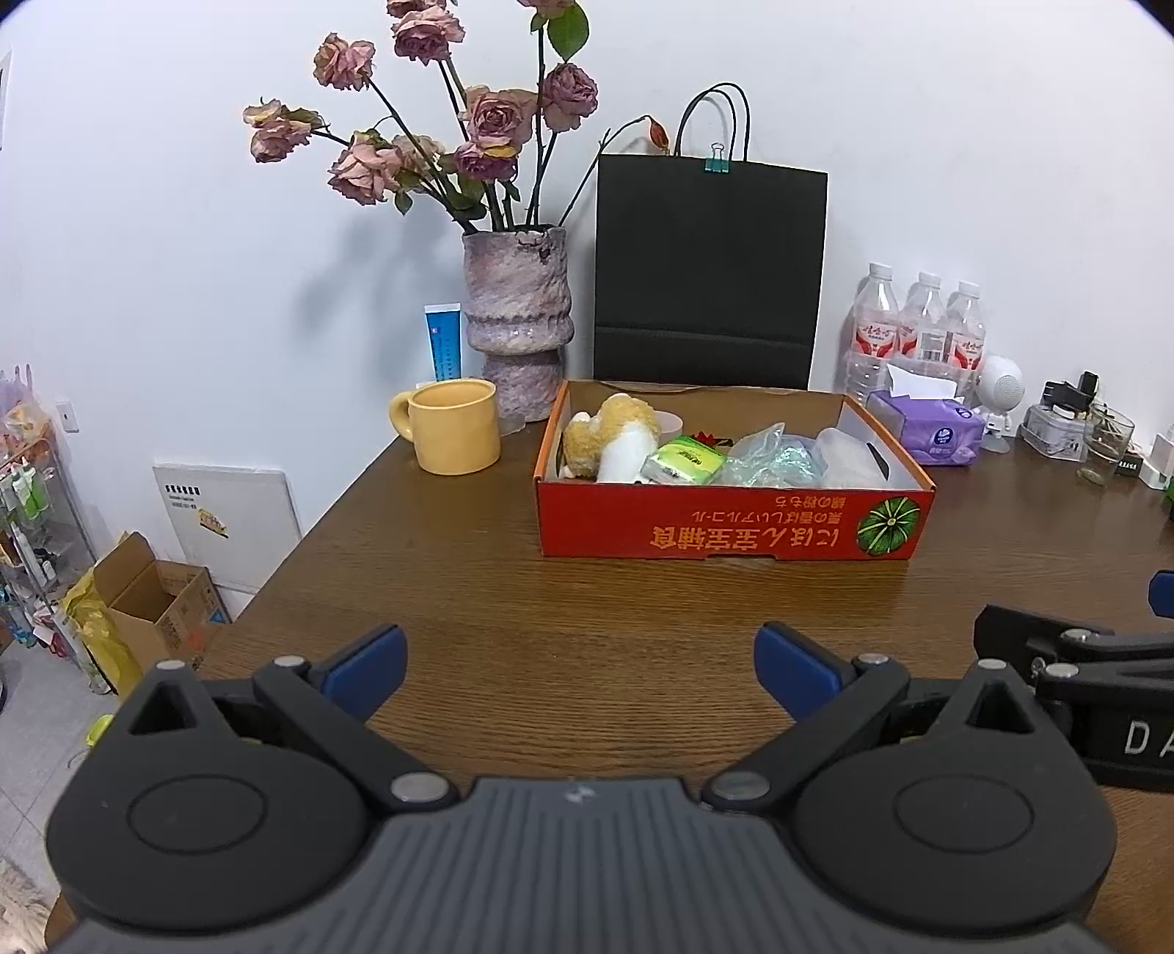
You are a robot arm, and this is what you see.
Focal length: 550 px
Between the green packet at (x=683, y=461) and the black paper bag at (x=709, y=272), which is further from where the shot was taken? The black paper bag, it's more distant.
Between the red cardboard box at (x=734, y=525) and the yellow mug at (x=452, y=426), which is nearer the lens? I'd say the red cardboard box.
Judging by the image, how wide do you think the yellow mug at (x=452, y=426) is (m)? The yellow mug at (x=452, y=426): about 0.091 m.
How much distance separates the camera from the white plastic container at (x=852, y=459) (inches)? The camera is 18.4 in from the white plastic container at (x=852, y=459).
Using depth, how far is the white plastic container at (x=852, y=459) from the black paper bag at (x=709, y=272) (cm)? The distance is about 25.3 cm.
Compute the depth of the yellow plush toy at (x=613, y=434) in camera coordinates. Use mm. Its depth is about 470 mm.
